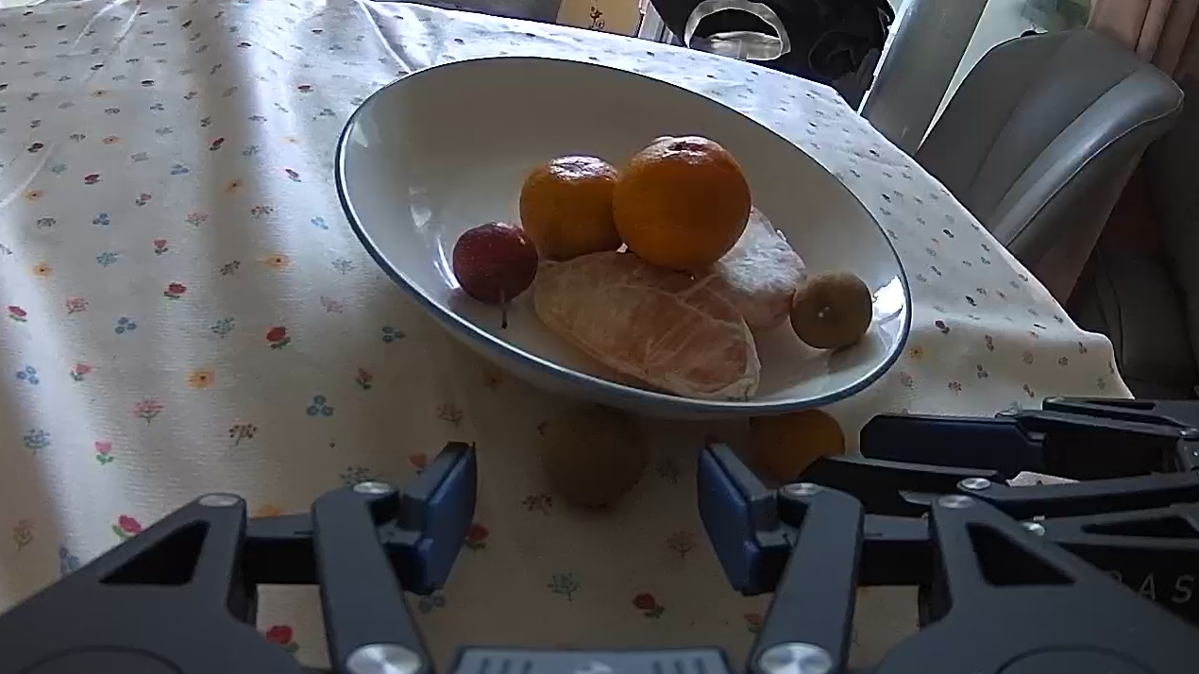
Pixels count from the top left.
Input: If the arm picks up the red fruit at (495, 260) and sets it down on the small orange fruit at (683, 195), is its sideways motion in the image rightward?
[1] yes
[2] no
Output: 1
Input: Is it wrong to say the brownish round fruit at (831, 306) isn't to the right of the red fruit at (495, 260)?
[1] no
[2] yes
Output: 2
